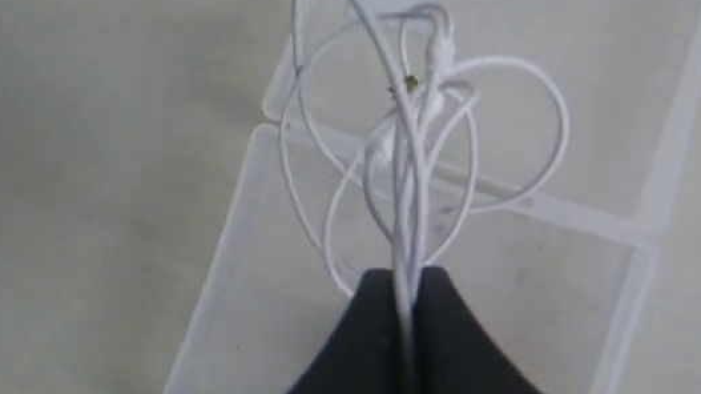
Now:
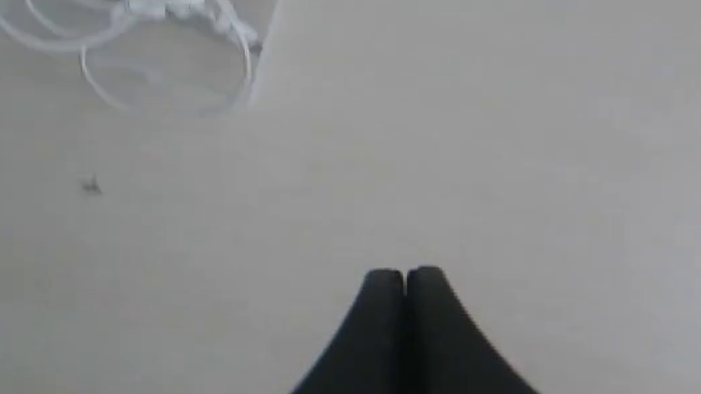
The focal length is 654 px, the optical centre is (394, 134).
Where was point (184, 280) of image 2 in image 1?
out of view
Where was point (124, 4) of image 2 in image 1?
hidden
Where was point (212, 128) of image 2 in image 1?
out of view
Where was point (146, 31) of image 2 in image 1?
out of view
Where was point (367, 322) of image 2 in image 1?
on the gripper
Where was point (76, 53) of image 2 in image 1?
out of view
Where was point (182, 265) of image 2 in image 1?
out of view
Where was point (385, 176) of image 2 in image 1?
out of view
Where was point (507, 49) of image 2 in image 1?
out of view
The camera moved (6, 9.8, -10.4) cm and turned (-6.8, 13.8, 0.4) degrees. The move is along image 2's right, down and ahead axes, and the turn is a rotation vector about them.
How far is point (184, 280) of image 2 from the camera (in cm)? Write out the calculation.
In image 1: out of view, so can't triangulate
Estimated depth ≈ 29.3 cm
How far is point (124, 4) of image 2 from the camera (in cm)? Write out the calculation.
In image 1: hidden, so can't triangulate
Estimated depth ≈ 28.9 cm
